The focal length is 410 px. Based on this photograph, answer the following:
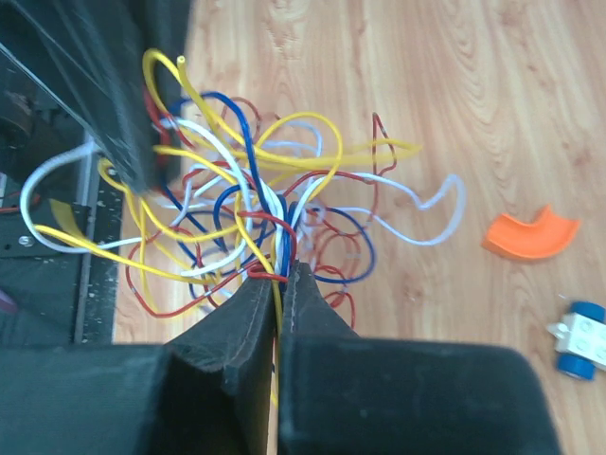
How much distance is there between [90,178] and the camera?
0.42 m

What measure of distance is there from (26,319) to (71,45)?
338 millimetres

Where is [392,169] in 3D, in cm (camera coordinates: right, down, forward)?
(8.9, -5.8, 40.8)

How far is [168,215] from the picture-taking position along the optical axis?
397 millimetres

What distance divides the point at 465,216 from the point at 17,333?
430 mm

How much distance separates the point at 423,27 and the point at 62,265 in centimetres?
45.9

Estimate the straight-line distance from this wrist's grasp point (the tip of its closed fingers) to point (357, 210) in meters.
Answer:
0.26

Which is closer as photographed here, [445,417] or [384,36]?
[445,417]

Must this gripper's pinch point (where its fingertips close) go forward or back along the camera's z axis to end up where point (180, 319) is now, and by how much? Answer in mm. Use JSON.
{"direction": "forward", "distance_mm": 218}

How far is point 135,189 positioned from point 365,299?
0.27m

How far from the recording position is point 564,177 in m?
0.41

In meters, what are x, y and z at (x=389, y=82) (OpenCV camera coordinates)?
(0.094, -0.156, 0.440)

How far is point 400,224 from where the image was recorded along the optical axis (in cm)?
39.3

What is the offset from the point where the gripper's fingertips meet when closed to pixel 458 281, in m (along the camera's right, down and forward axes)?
(0.153, 0.032, 0.227)

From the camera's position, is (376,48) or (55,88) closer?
(55,88)

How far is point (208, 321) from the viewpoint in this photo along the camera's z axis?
0.295 ft

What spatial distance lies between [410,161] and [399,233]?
0.256 ft

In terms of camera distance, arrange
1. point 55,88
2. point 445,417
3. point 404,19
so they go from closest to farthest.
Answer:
point 445,417 < point 55,88 < point 404,19

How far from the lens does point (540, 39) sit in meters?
0.46

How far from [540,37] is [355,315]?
0.38m

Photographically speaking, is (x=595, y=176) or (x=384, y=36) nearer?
(x=595, y=176)

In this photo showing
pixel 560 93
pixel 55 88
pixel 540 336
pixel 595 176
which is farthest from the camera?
pixel 560 93

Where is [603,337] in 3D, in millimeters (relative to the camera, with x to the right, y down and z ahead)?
(243, 89, 332)

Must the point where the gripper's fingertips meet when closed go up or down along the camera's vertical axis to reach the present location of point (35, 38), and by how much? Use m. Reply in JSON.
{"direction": "up", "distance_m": 0.078}

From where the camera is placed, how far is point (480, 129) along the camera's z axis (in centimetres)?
42.3

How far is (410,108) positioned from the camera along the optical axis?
0.43m

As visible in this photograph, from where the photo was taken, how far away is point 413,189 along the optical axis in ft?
1.32
